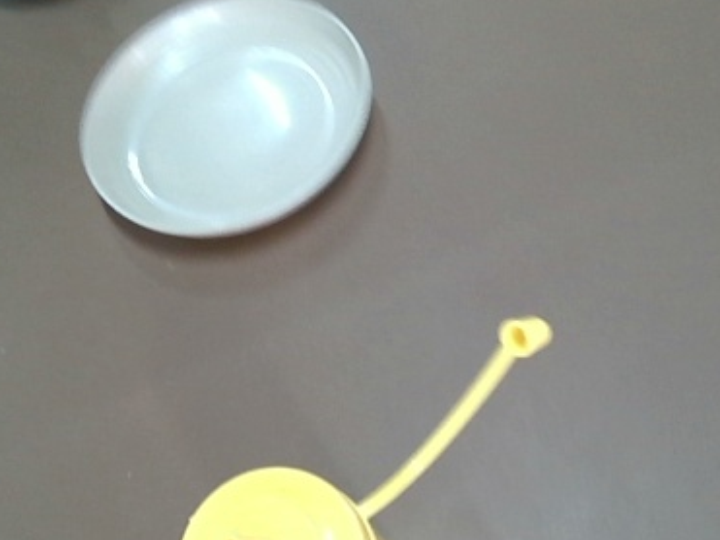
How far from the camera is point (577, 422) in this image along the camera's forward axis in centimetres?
38.7

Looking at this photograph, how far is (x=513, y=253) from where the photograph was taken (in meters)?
0.44

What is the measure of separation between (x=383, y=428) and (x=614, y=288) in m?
0.15

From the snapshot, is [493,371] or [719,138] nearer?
[493,371]

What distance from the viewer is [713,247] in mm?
423

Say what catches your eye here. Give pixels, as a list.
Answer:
- thin strap [451, 428]

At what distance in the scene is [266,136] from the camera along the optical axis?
0.51 meters

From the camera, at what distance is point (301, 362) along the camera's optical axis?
16.85 inches

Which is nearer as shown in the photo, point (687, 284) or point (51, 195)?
point (687, 284)

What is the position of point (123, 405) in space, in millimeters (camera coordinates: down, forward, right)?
(80, 435, -140)

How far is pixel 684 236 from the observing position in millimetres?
429

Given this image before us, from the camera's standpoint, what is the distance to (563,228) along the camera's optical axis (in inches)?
17.46

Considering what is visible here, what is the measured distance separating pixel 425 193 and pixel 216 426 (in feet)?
0.62

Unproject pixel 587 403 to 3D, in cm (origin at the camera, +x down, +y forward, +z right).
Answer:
(7.0, 39.2, 11.9)

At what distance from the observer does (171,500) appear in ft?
1.32

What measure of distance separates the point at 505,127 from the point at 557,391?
17.8cm

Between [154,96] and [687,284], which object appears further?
[154,96]

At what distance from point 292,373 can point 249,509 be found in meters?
0.20
